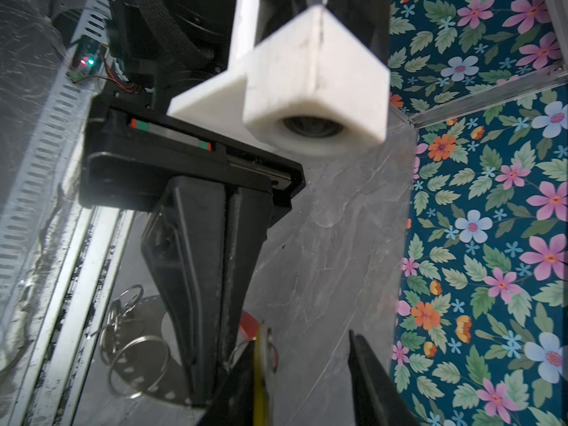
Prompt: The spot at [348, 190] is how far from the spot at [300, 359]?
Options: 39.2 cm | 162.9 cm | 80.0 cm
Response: 39.2 cm

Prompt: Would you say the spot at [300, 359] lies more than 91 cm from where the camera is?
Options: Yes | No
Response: No

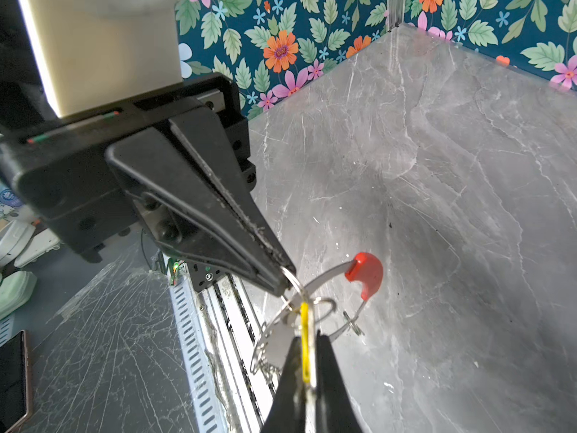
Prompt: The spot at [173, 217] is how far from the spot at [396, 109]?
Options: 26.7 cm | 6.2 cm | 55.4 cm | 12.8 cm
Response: 55.4 cm

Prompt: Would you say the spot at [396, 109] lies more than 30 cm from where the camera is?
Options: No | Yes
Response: Yes

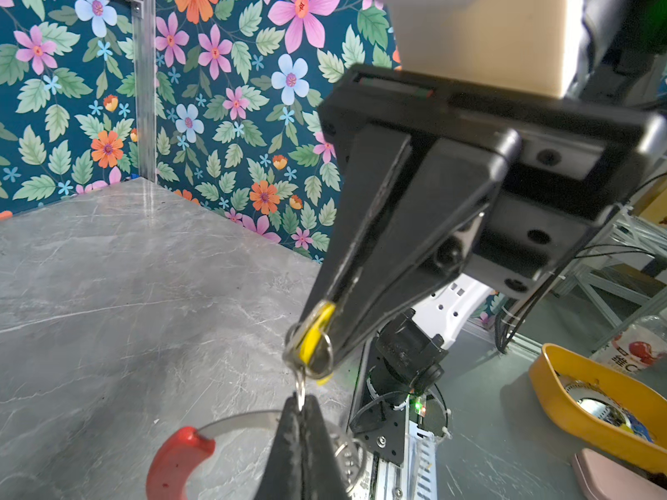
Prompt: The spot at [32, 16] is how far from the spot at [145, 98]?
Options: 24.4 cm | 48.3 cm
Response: 24.4 cm

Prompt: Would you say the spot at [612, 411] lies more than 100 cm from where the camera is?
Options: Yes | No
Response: No

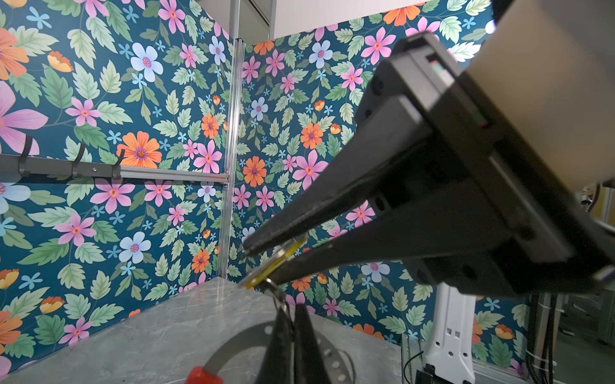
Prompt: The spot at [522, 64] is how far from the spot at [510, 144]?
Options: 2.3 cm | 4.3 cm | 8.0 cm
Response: 2.3 cm

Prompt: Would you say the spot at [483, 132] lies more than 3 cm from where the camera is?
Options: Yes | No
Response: Yes

